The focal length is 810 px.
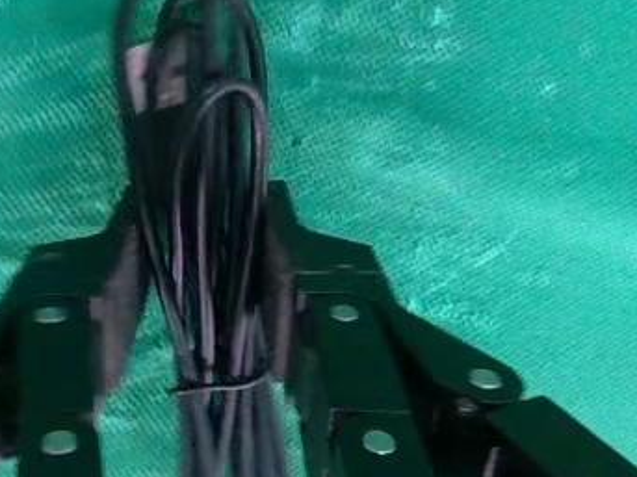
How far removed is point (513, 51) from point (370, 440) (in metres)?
0.124

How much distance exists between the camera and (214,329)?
5.46 inches

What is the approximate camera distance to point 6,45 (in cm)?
15.3

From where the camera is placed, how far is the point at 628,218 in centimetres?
21.3

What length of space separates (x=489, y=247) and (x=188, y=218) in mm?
92

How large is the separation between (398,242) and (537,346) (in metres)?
0.048

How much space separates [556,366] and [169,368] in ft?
0.323

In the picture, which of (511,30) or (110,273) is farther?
(511,30)

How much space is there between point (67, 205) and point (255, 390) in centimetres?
5.8

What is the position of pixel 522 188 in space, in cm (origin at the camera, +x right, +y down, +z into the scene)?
(4.6, -1.2, 20.1)

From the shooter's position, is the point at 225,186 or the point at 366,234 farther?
the point at 366,234

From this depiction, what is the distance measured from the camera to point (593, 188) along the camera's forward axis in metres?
0.207

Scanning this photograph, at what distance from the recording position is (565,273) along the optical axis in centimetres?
21.2

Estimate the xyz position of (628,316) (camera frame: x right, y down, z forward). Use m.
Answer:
(0.075, 0.019, 0.222)

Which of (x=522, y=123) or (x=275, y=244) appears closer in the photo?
(x=275, y=244)

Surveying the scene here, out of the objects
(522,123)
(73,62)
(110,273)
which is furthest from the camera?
(522,123)

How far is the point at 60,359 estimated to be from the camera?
3.75 inches

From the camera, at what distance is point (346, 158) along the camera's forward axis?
183 millimetres

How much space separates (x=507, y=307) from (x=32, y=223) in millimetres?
116

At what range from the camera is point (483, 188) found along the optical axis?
197 millimetres

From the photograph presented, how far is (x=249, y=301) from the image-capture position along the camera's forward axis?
0.140 meters

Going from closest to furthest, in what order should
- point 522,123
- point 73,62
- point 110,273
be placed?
point 110,273 < point 73,62 < point 522,123

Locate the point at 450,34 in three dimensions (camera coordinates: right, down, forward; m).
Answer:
(0.028, -0.045, 0.184)
